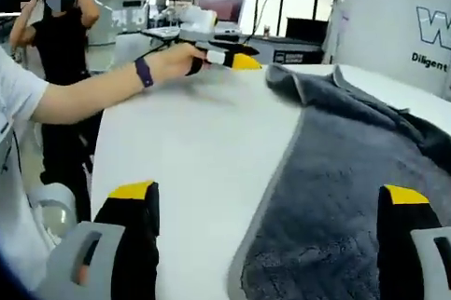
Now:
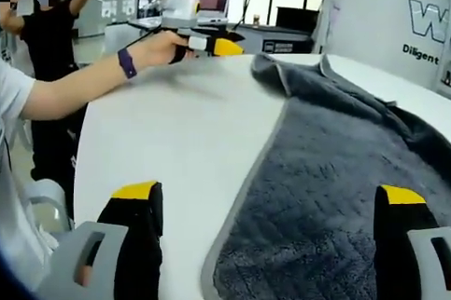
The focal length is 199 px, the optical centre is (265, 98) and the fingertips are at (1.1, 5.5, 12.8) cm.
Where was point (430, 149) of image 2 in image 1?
[443, 153]
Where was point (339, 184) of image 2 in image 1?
[358, 188]
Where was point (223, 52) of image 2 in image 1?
[241, 66]
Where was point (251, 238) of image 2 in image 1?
[276, 239]
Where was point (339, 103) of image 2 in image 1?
[354, 112]
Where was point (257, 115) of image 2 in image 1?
[274, 123]
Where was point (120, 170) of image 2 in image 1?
[136, 175]
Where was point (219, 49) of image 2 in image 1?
[237, 64]
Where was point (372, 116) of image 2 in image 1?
[386, 124]
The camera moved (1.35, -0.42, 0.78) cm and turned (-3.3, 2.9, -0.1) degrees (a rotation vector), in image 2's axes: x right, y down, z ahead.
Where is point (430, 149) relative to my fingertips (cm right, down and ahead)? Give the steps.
Match in image 1: (443, 153)
Lens distortion: too large to triangulate
Depth ≈ 21.8 cm
Right of the camera ≈ 25.4 cm
Down from the camera ≈ 7.9 cm
Offset = (right, down, depth) - fingertips = (25.4, 7.9, 21.8) - (1.1, 5.5, 12.8) = (24.3, 2.4, 9.0) cm
Between the fingers? no
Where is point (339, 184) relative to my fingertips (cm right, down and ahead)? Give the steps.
Match in image 1: (358, 188)
Lens distortion: too large to triangulate
Depth ≈ 18.2 cm
Right of the camera ≈ 7.7 cm
Down from the camera ≈ 9.0 cm
Offset = (right, down, depth) - fingertips = (7.7, 9.0, 18.2) - (1.1, 5.5, 12.8) = (6.6, 3.5, 5.4) cm
Between the fingers? no
